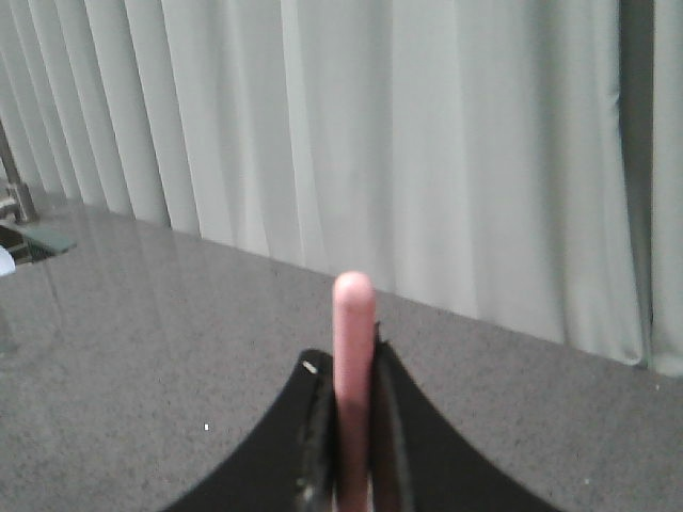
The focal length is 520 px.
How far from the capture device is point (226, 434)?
0.56 m

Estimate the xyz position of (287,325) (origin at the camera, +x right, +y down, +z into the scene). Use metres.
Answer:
(-0.071, 0.116, 0.742)

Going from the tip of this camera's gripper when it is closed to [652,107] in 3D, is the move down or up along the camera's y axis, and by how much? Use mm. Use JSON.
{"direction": "up", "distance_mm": 162}

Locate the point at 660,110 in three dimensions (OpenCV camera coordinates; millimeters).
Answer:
(301, -125, 496)

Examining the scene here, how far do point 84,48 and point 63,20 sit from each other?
6.6 centimetres

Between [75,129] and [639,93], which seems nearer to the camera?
[639,93]

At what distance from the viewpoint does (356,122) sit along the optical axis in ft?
2.40

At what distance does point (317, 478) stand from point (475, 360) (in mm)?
607

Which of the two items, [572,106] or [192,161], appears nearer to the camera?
[572,106]

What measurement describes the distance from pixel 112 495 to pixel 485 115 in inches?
21.71

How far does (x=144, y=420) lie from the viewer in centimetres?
58.4

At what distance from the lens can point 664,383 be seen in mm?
578

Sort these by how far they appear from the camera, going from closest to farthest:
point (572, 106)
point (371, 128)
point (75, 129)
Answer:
point (572, 106) < point (371, 128) < point (75, 129)

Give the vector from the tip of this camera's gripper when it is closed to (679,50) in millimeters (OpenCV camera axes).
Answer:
(299, -203, 352)

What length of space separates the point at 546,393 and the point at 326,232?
40.8cm

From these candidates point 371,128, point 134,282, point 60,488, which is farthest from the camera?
point 134,282

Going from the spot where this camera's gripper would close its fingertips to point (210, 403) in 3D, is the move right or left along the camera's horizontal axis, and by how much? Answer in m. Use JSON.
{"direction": "left", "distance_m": 0.149}

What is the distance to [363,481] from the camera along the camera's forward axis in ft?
0.29

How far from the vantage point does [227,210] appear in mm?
1010

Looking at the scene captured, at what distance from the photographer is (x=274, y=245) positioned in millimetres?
949

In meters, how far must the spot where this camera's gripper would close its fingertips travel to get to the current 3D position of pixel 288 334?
0.62

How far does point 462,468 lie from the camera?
7.0cm

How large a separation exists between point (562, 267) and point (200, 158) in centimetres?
67.8

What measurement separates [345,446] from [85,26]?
1242mm

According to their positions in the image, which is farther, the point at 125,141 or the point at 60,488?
the point at 125,141

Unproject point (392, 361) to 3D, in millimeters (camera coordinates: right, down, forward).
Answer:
(11, 23, 103)

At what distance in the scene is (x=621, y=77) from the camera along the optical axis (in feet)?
1.68
